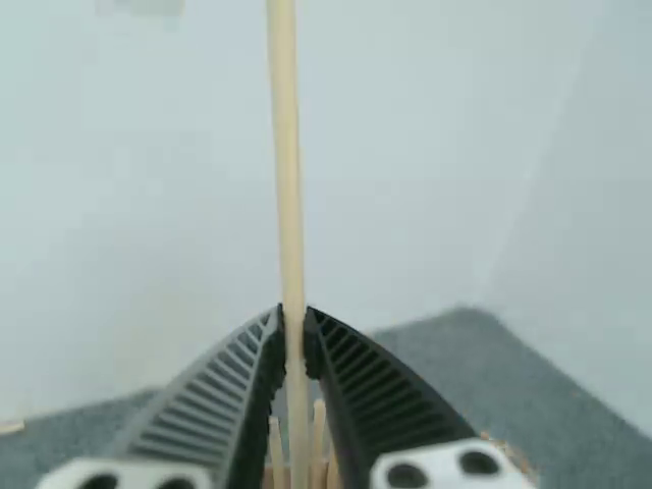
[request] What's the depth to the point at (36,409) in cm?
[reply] 38.9 cm
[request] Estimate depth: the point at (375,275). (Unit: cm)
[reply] 56.3 cm
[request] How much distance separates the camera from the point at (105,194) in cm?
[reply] 34.1 cm
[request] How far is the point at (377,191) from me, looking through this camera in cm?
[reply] 49.8 cm
